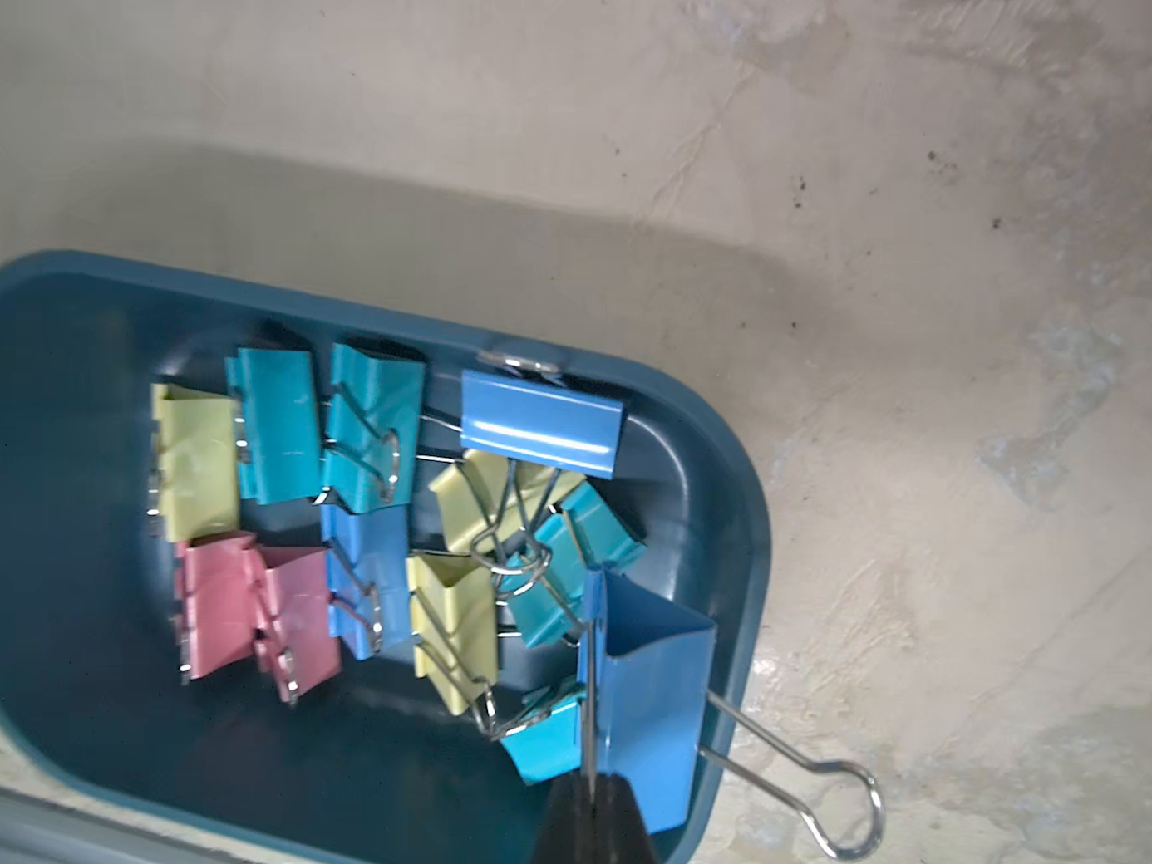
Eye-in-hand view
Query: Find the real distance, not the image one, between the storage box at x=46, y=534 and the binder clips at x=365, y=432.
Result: 118 mm.
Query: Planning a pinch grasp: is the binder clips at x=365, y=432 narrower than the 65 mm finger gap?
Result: Yes.
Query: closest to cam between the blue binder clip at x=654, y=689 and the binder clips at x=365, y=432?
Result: The blue binder clip.
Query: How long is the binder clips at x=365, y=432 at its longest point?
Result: 52 mm.
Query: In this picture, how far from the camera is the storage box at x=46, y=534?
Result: 197 mm.
